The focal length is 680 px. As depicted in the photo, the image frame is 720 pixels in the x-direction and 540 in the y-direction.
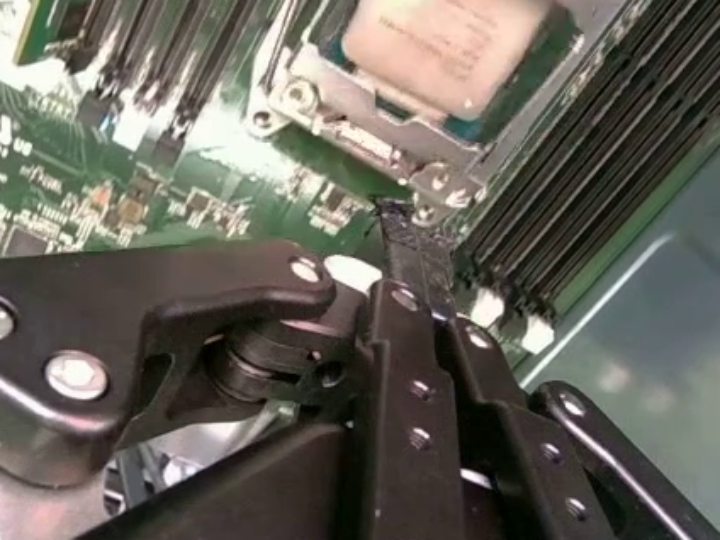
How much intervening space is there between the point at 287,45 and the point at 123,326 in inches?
4.73

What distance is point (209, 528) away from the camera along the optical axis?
63 mm

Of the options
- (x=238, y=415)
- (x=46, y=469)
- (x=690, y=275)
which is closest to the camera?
(x=46, y=469)

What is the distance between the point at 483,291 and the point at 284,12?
0.098 metres

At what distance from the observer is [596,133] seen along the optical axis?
19.4 cm

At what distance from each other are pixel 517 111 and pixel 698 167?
0.060 m

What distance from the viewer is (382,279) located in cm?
12.8

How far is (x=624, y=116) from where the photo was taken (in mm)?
193

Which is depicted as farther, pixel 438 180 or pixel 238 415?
pixel 438 180

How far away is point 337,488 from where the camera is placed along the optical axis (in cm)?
7.7

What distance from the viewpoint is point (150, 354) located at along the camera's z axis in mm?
88

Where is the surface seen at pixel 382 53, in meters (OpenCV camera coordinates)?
(0.006, -0.055, 0.175)

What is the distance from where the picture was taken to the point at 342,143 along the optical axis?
0.190m

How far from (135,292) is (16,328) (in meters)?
0.018

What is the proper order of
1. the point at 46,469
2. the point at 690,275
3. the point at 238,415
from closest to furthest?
the point at 46,469
the point at 238,415
the point at 690,275

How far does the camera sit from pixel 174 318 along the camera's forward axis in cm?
8.8

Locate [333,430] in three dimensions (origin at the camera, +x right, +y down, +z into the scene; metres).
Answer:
(-0.003, 0.021, 0.087)

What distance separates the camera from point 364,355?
0.104 metres

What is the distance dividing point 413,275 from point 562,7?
0.088 meters

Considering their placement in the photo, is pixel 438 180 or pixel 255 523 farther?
pixel 438 180

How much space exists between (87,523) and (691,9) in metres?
0.187

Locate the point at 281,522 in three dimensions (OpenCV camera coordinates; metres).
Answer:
(-0.008, 0.026, 0.068)

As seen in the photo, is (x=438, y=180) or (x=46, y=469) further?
(x=438, y=180)
